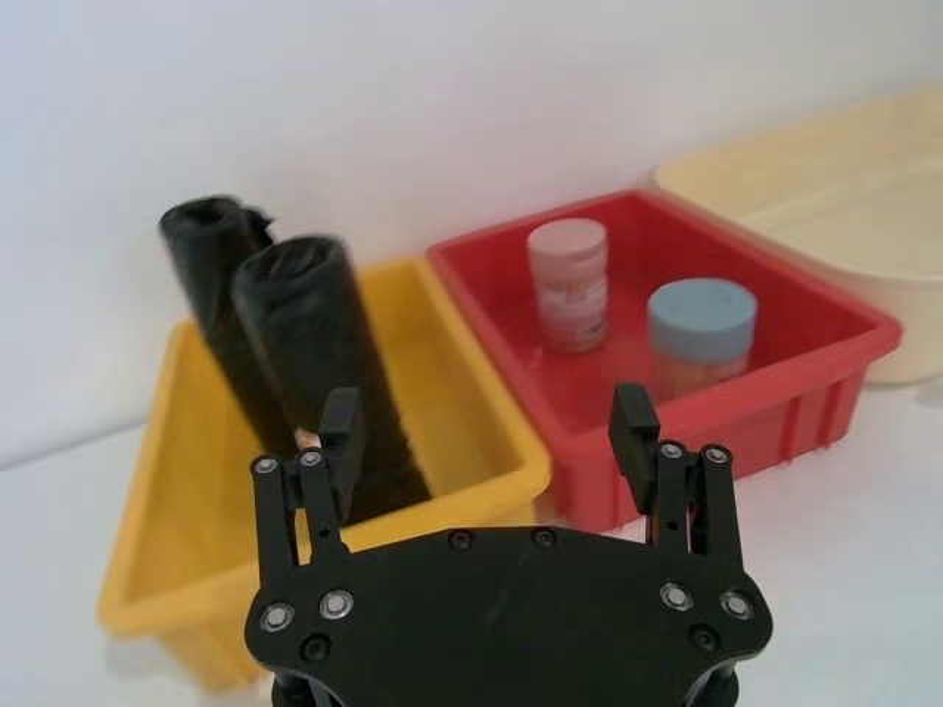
How wide do my fingers need to spread to hold the pink-lidded jar at column 568, row 246 in cm?
Answer: 4.7 cm
Before I go further, how long is the pink-lidded jar at column 568, row 246 in cm?
Answer: 8.8 cm
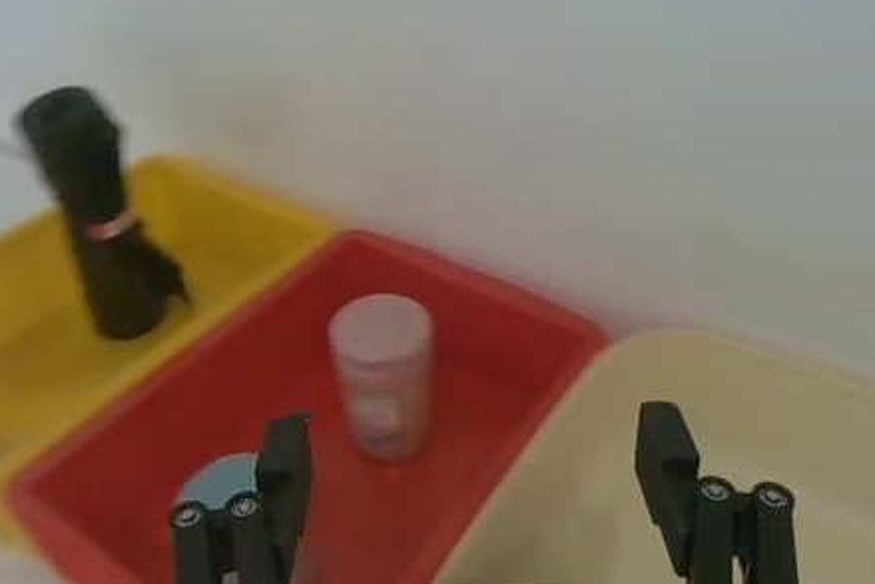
How wide do my fingers need to spread to hold the pink jar at column 379, row 333 in cm?
Answer: 4.5 cm
Before I go further, how long is the pink jar at column 379, row 333 in cm?
Answer: 8.9 cm
